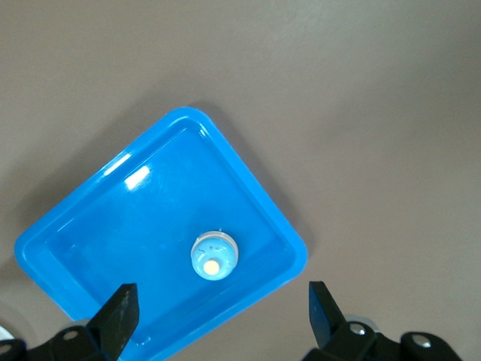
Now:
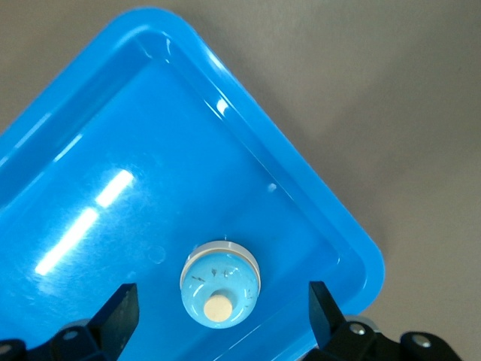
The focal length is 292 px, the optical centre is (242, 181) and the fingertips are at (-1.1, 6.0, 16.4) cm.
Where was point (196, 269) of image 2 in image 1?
[201, 245]
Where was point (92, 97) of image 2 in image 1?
[152, 148]
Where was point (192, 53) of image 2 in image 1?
[209, 131]
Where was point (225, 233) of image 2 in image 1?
[220, 227]
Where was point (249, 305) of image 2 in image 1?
[229, 268]
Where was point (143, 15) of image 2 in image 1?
[185, 111]
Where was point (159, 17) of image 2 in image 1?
[193, 112]
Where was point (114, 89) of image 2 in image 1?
[164, 143]
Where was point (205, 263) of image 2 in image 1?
[206, 243]
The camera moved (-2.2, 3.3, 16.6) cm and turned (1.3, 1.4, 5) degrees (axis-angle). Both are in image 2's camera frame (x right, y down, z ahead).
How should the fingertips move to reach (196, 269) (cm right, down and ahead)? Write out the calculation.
In image 1: (201, 245)
Lens distortion: small
Without the rotation = (201, 245) rotated by (-1.3, -1.4, -5) degrees = (200, 256)
Shift in y = 256 - 269 = -13 px
Pixels from centre = 256 - 181 = 75 px
Depth = (focal length * move down - pixels from centre * move ahead) / shift = (292 * 3.3 - 75 * 16.6) / (-13) = (963.6 - 1245) / (-13) = -281.4 / (-13) = 21.6 cm
Right of the camera = (x - centre x) * depth / focal length = (196 - 242) * 21.6 / 292 = -3.4 cm
Down from the camera = (y - centre y) * depth / focal length = (269 - 181) * 21.6 / 292 = 6.5 cm
From the fingertips = (right, down, depth) - fingertips = (-3.4, 6.5, 21.6) - (-1.1, 6.0, 16.4) = (-2.3, 0.5, 5.2) cm
Would closing now pinch that exact spot? no
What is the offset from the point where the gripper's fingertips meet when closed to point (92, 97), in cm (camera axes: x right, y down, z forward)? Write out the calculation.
In image 1: (152, 148)
Lens distortion: small
Without the rotation = (152, 148) rotated by (-1.3, -1.4, -5) degrees = (142, 163)
Shift in y = 163 - 97 = 66 px
Pixels from centre = 163 - 181 = -18 px
Depth = (focal length * move down - pixels from centre * move ahead) / shift = (292 * 3.3 - (-18) * 16.6) / 66 = (963.6 - (-298.8)) / 66 = 1262.4 / 66 = 19.1 cm
Right of the camera = (x - centre x) * depth / focal length = (92 - 242) * 19.1 / 292 = -9.8 cm
Down from the camera = (y - centre y) * depth / focal length = (97 - 181) * 19.1 / 292 = -5.5 cm
From the fingertips = (right, down, depth) - fingertips = (-9.8, -5.5, 19.1) - (-1.1, 6.0, 16.4) = (-8.7, -11.5, 2.7) cm
Would closing now pinch that exact spot? no
